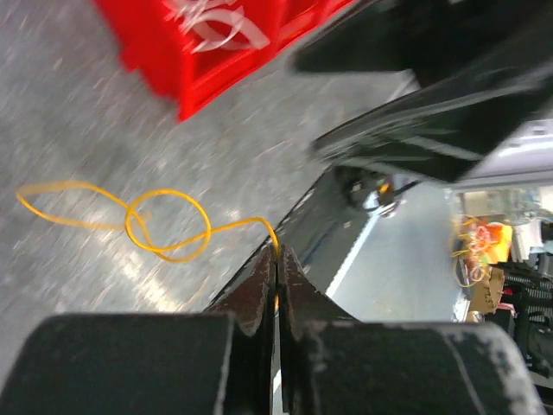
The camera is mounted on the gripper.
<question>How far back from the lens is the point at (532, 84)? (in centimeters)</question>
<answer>The depth is 12.9 centimeters.</answer>
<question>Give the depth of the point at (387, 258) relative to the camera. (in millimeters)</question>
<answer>550 millimeters, roughly.</answer>
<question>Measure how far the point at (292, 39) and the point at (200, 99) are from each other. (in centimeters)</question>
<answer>About 14.8 centimeters, straight-line.</answer>
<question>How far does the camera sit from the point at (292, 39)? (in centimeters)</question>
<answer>Around 35.3 centimeters.</answer>
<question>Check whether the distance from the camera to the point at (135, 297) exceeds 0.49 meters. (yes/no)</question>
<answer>No.</answer>
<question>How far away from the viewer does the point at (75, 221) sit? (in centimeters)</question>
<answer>23.1 centimeters, roughly.</answer>
